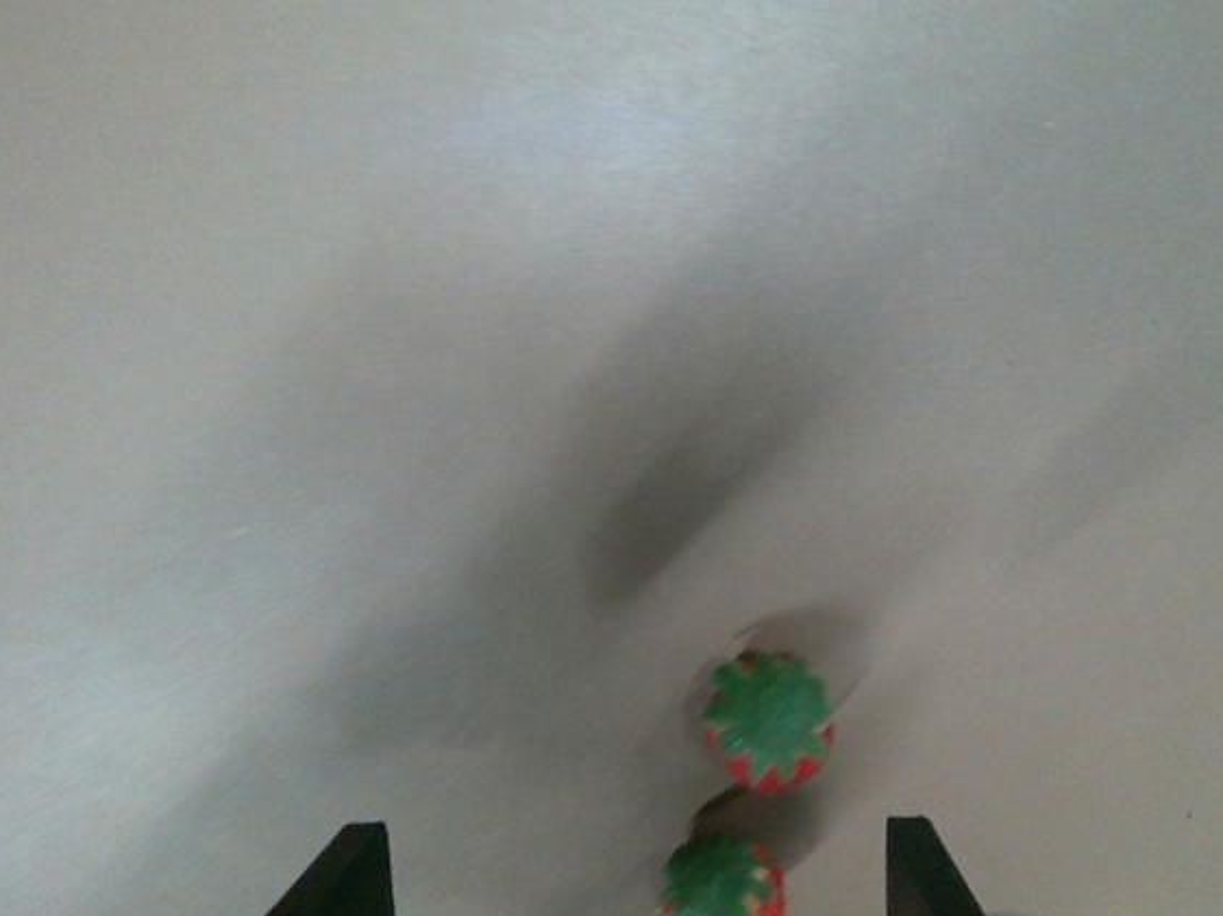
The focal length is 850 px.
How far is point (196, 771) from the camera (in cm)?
20.5
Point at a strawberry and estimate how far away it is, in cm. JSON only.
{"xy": [725, 901], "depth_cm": 20.5}
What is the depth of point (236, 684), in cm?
19.9
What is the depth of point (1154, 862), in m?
0.240
